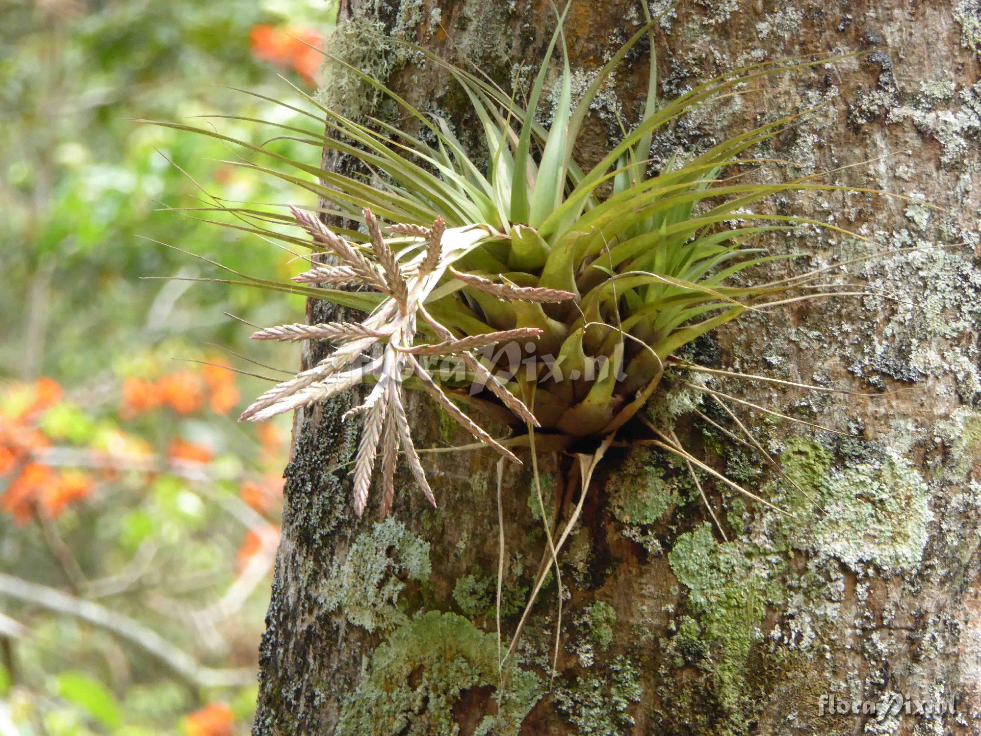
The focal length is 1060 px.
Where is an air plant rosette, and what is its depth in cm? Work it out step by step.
Location: (520, 265)
Edges: (255, 333), (873, 191)
Apparent size = sqrt((873 - 255)**2 + (333 - 191)**2) = 634 px
True size ~ 41.8 cm
Depth = focal length * true size / apparent size = 1060 * 41.8 / 634 = 69.9 cm
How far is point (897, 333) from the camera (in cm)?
78.0
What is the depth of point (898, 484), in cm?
76.0
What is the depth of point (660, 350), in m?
0.710
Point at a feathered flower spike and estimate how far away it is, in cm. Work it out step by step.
Location: (394, 339)
Edges: (356, 510), (438, 219)
Apparent size = sqrt((438 - 356)**2 + (510 - 219)**2) = 302 px
True size ~ 14.6 cm
Depth = focal length * true size / apparent size = 1060 * 14.6 / 302 = 51.2 cm
